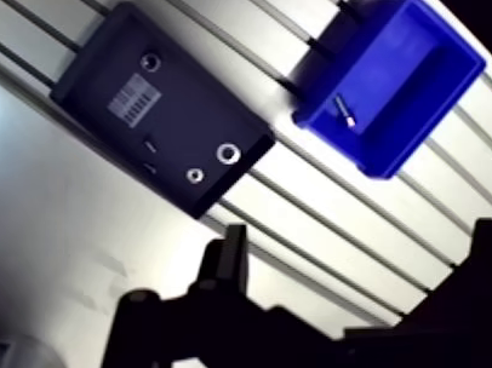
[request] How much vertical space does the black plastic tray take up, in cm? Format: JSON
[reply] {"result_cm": 2.4}
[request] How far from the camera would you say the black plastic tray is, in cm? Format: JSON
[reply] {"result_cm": 48.0}
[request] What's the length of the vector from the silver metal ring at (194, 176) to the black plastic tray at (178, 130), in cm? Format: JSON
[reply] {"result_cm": 5.5}
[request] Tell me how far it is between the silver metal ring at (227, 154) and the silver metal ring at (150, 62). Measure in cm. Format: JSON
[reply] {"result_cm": 12.7}
